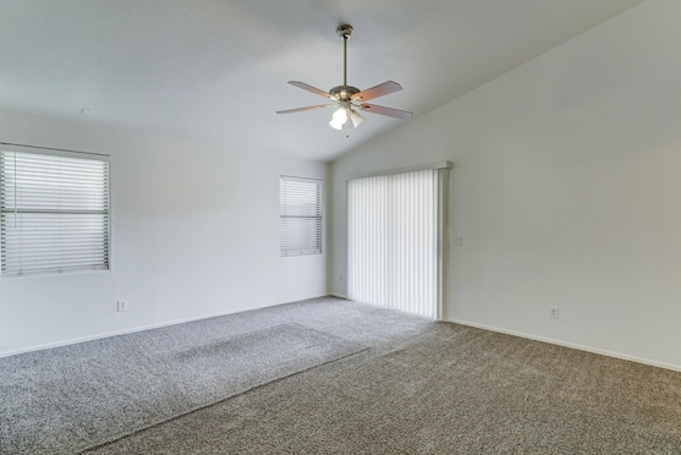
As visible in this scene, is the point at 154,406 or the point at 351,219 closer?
the point at 154,406

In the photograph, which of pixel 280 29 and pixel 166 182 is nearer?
pixel 280 29

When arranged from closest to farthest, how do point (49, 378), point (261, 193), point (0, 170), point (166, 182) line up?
point (49, 378) → point (0, 170) → point (166, 182) → point (261, 193)

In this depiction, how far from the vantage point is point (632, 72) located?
11.1 feet

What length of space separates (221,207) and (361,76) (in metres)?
2.83

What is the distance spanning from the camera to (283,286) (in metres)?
6.16

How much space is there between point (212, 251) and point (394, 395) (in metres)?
3.56

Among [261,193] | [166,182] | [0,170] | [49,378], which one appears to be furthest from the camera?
[261,193]

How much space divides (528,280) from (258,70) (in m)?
3.79

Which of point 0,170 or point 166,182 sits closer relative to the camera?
point 0,170

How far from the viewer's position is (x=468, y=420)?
2424 millimetres

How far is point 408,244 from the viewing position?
5.41 metres

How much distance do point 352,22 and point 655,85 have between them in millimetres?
2916

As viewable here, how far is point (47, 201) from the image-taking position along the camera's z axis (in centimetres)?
420

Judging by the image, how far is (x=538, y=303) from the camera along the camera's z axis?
4.07m

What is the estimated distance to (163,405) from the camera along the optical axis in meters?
2.77

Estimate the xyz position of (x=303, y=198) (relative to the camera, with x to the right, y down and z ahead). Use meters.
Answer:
(-0.65, -0.51, 6.52)

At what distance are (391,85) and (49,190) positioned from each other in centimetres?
401

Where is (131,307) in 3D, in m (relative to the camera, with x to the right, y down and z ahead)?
(-2.62, 1.01, 4.66)

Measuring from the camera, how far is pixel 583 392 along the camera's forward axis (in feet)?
9.17

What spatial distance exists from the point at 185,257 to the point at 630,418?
5058 mm

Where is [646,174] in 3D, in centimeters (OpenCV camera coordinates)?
(297, -52, 333)

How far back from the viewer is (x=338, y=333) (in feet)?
14.7
